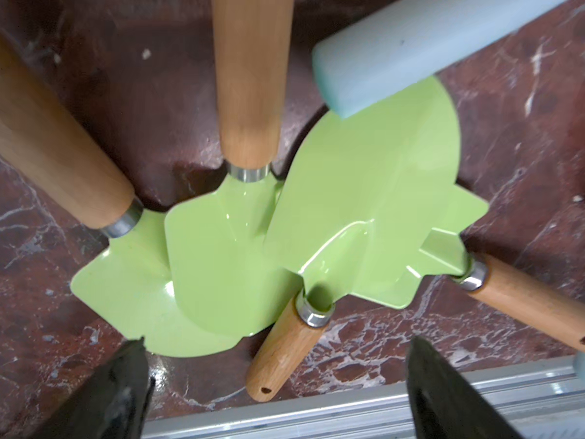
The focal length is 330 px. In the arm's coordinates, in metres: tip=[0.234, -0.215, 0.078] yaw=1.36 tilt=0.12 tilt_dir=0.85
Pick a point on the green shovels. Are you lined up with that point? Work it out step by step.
Green shovels: at (225, 264)
Going straight down, the gripper lands at: (260, 214)
Offset right in the image ≈ -0.018 m
Offset up in the image ≈ -0.025 m
Image right, in the arm's axes = (cos(yaw), sin(yaw)) = (cos(1.36), sin(1.36)) = (0.209, 0.978)
Image up, in the arm's axes = (-sin(yaw), cos(yaw)) = (-0.978, 0.209)
Move = offset right × image right + offset up × image up = -0.018 × (0.209, 0.978) + (-0.025) × (-0.978, 0.209) = (0.021, -0.023) m
Goal = tip + move = (0.234, -0.215) + (0.021, -0.023) = (0.255, -0.238) m
Distance to move = √(0.021² + (-0.023)²) = 0.031 m
Lined up (within 0.02 m)? 0.031 ≥ 0.02, so no
